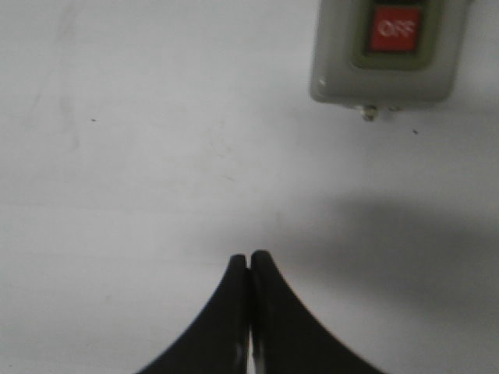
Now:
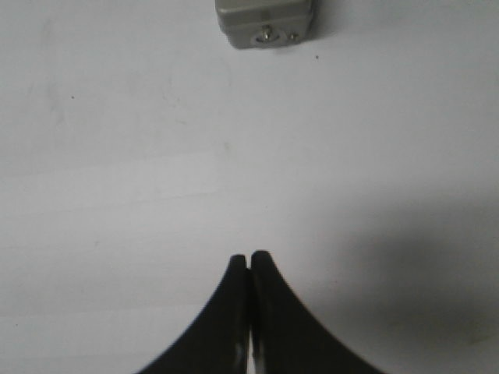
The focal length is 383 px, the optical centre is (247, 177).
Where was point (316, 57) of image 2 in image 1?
[414, 132]
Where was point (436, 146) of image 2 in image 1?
out of view
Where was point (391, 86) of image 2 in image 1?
[496, 190]
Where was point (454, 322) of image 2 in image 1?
out of view
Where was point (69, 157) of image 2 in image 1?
[83, 196]
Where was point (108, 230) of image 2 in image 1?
[124, 288]
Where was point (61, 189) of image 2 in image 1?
[70, 232]
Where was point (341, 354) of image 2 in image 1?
on the gripper
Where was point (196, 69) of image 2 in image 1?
[257, 116]
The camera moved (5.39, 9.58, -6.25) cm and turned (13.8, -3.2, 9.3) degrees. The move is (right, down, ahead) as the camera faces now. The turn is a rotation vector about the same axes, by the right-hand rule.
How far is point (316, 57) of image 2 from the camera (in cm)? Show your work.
Match in image 1: (414, 132)
Lens distortion: small
With the camera's turn undone = (414, 132) rotated by (-13.8, 3.2, -9.3) degrees = (436, 196)
Disparity in y = 196 − 57 = 139 px
Pixels from centre = 196 − 177 = 19 px
Depth = (focal length × move down − pixels from centre × move ahead) ÷ disparity = (383 × 9.58 − 19 × (-6.25)) ÷ 139 = (3669.14 − (-118.75)) ÷ 139 = 3787.89 ÷ 139 = 27.3 cm
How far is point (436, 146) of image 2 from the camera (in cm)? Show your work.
Match in image 1: out of view, so can't triangulate
Depth ≈ 25.6 cm
